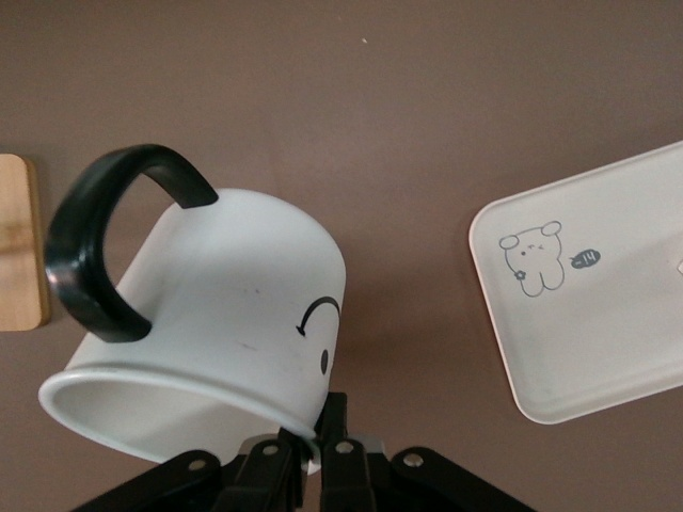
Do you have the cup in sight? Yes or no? yes
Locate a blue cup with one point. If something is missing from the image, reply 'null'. null
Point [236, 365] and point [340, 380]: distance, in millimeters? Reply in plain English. About 293 mm, straight-line.
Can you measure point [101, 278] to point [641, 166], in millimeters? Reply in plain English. Best guess: 439 mm.
